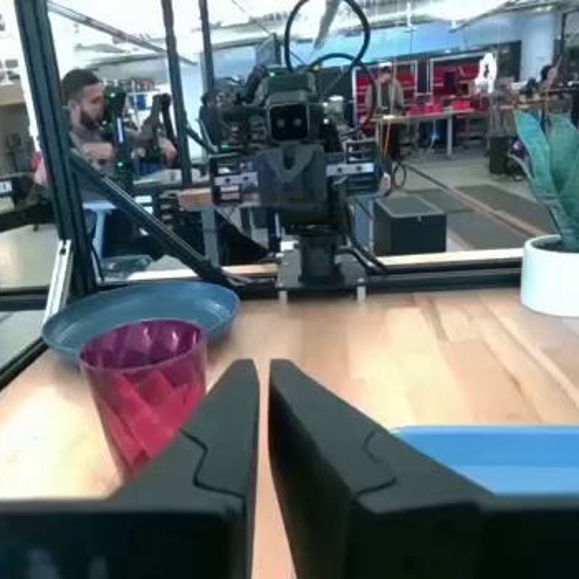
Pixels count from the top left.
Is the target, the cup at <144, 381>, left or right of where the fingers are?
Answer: Left.
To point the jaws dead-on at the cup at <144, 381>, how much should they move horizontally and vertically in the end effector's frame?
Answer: Left by 0.053 metres, down by 0.107 metres.
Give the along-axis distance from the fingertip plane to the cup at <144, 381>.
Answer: 0.192 metres.
